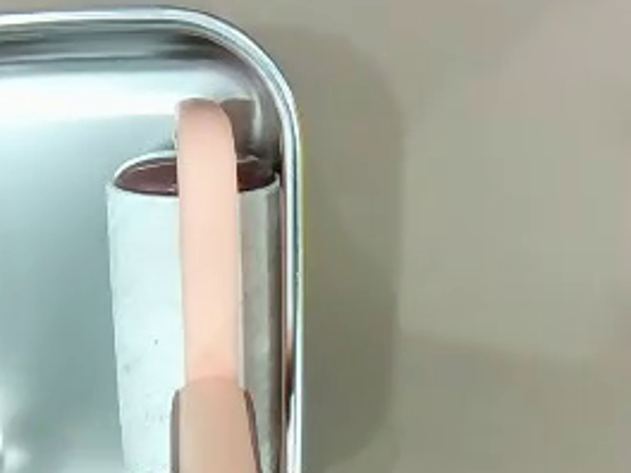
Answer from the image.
Question: How far apart, point to point, are the spot at (72, 225) and the spot at (495, 244), in millimetres? Just the number.
Answer: 122

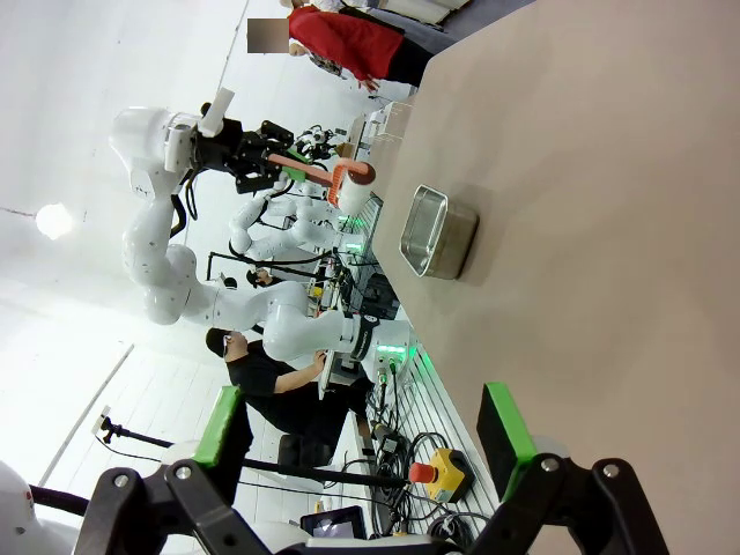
Question: How far apart, point to point, are the spot at (180, 51) and the spot at (598, 59), in millimetres? Just the number.
Answer: 4447

